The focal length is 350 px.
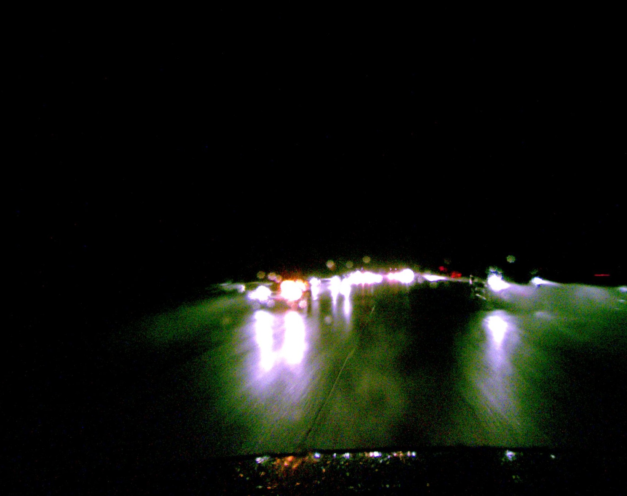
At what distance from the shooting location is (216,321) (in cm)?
1384

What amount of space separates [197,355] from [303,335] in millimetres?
2741

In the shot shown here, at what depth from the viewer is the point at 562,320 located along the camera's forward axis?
9211 mm

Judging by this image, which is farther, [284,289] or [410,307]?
[284,289]

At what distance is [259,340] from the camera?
945 centimetres

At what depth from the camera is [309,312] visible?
15.5 meters

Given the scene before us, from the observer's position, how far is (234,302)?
23.5m

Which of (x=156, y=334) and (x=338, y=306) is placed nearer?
(x=156, y=334)

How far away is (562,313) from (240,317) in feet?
40.2

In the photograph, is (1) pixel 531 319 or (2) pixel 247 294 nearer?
(1) pixel 531 319

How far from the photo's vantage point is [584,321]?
8.81 meters

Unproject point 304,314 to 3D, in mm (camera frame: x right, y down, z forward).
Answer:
(-378, 2797, 14841)

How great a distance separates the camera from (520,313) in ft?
36.4

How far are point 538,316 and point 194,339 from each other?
10654 mm

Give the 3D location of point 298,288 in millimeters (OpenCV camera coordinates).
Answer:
(-747, 2128, 18668)

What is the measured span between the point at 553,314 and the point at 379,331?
633cm

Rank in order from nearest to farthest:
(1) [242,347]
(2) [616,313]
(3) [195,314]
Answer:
(1) [242,347]
(2) [616,313]
(3) [195,314]

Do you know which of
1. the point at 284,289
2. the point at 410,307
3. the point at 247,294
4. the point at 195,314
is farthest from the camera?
the point at 247,294

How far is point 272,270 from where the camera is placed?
6522 centimetres

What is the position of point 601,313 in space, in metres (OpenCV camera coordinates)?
(9.86, 2.20, 10.18)

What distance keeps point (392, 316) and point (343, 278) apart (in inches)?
1305

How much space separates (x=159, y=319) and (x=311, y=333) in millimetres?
8142

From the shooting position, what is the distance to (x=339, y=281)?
45678 millimetres
